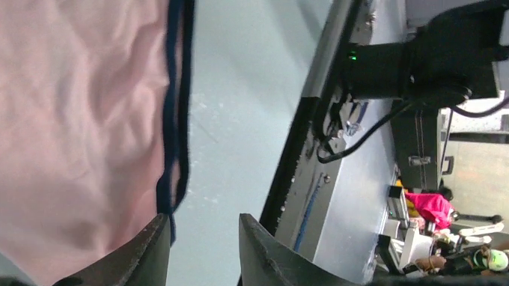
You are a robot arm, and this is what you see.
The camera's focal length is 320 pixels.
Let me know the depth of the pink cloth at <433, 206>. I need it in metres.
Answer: Around 2.140 metres.
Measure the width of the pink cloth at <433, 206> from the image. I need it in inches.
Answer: Around 7.5 inches.
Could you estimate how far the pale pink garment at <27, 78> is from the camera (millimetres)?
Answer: Around 129 millimetres.
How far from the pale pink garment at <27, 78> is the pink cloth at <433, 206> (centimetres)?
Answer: Around 257.0 centimetres.
